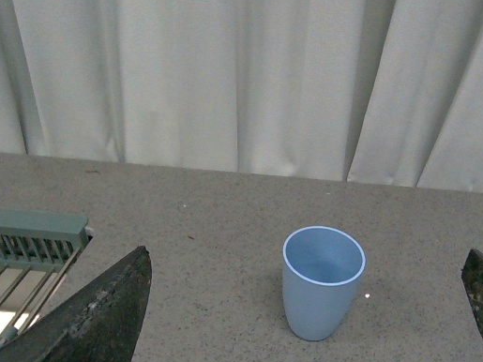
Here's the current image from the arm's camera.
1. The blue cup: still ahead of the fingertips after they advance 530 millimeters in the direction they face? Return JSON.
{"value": false}
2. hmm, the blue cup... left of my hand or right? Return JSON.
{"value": "right"}
